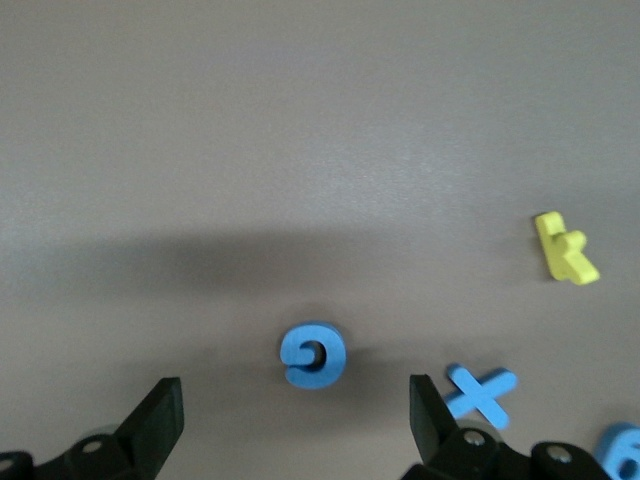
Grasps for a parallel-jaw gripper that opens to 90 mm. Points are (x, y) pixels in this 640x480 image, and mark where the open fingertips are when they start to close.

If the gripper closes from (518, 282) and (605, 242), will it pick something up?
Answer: Yes

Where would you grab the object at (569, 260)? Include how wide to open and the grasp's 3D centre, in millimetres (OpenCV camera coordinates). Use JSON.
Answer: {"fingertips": [[526, 255], [587, 234]], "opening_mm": 31, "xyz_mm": [113, 2, 184]}

